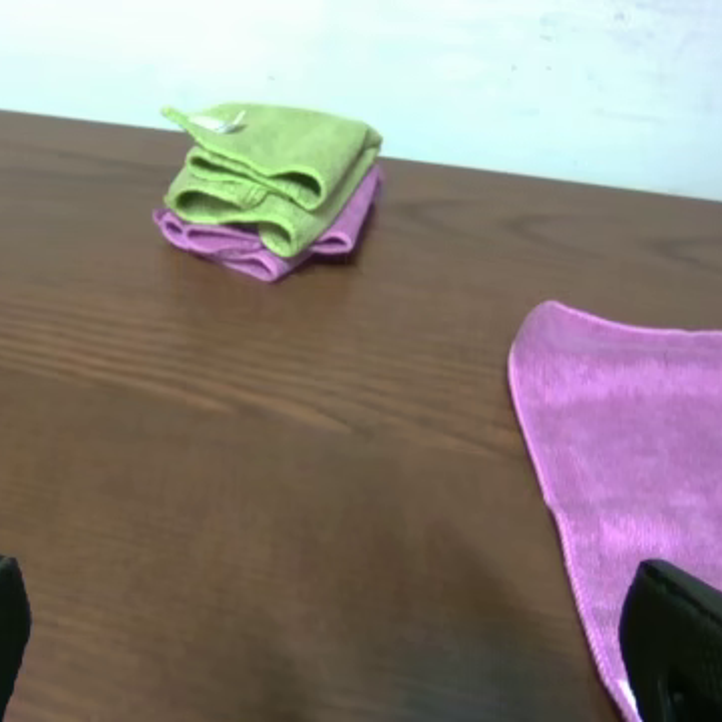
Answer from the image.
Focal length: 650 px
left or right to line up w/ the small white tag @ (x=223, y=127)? Left.
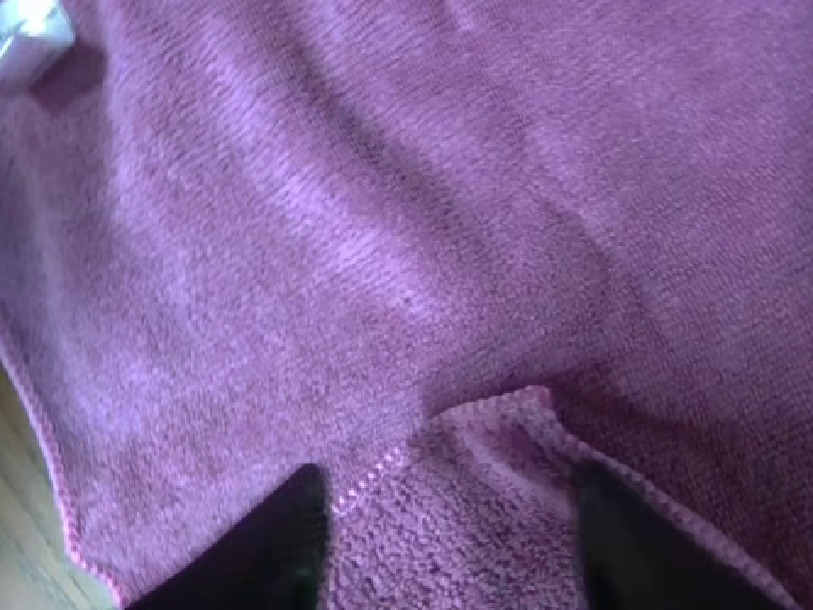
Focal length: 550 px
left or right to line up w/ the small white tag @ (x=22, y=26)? Left.
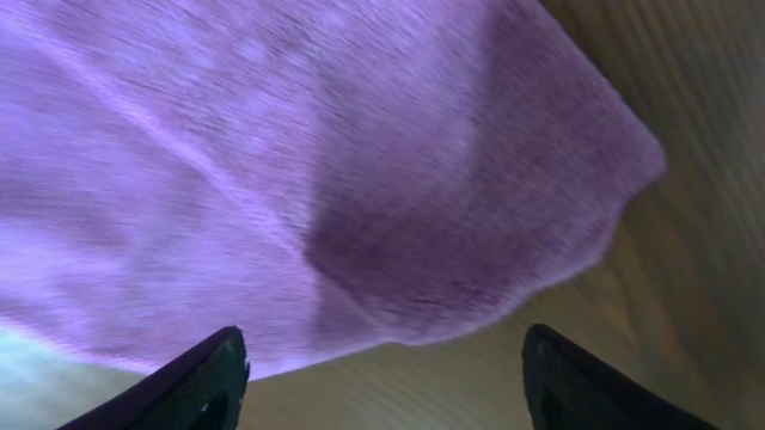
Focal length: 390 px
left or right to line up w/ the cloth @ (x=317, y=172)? Left.
